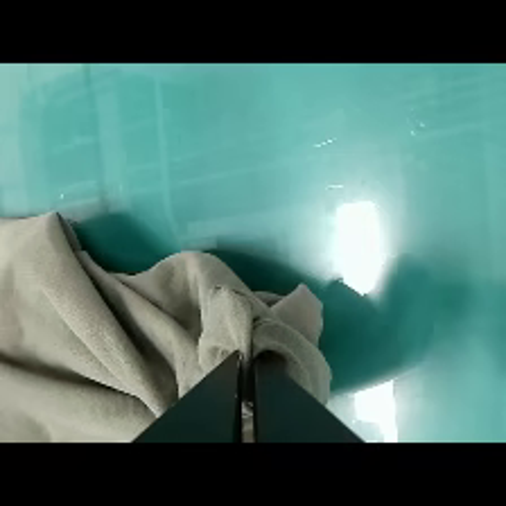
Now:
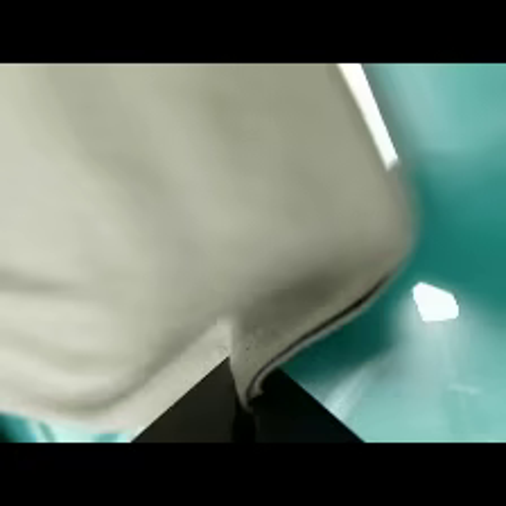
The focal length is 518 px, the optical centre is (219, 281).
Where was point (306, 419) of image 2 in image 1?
on the gripper
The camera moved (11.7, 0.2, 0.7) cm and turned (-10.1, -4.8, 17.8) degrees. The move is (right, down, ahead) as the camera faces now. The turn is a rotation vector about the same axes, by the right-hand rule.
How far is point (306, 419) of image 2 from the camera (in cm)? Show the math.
Match in image 1: it moves with the camera, so can't triangulate
Depth ≈ 11.5 cm
